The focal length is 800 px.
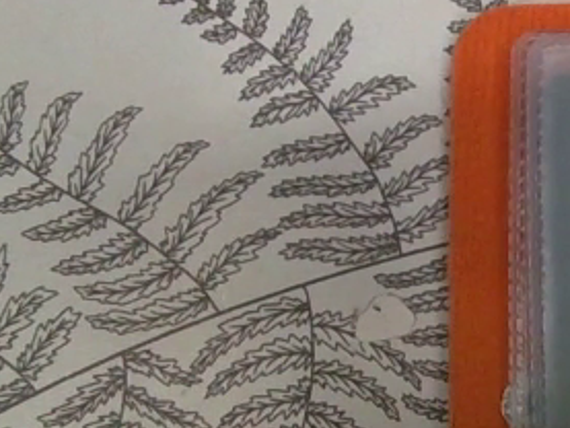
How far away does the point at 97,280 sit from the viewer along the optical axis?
107 mm

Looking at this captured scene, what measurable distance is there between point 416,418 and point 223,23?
57 millimetres

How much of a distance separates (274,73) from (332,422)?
0.151 ft

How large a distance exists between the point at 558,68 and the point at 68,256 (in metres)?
0.067

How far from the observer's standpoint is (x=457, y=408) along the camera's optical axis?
0.327 feet

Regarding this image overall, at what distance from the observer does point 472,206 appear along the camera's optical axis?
0.330 ft

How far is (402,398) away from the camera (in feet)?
0.334

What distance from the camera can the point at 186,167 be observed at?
0.107 metres

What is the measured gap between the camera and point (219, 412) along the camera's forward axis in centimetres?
10.4

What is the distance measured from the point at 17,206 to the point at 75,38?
0.076ft

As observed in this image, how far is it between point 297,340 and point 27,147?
0.141 ft

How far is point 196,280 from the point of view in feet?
0.346

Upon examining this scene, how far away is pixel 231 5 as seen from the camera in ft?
0.354

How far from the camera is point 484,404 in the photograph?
9.9cm

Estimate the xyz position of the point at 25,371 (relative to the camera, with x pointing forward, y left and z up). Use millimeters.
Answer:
(107, 32, -20)

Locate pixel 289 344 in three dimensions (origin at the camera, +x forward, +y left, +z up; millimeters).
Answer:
(104, -1, -17)

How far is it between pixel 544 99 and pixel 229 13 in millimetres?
43

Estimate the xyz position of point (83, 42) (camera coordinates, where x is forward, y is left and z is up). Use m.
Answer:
(0.109, 0.026, 0.023)
